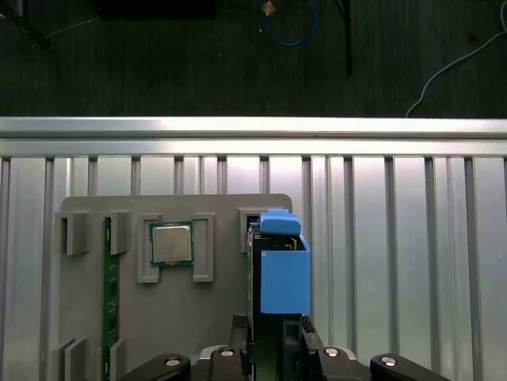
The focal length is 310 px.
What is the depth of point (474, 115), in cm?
117.2
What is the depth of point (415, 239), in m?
0.296
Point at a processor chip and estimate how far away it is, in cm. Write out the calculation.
Pixel: (169, 237)
Edge pixels: (170, 222), (172, 265)
Size in pixels = sqrt((172 - 170)^2 + (265 - 222)^2) = 43 px
True size ≈ 3.6 cm
Distance = focal length * true size / size in pixels = 310 * 3.6 / 43 = 26.0 cm
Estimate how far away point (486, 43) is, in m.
1.192
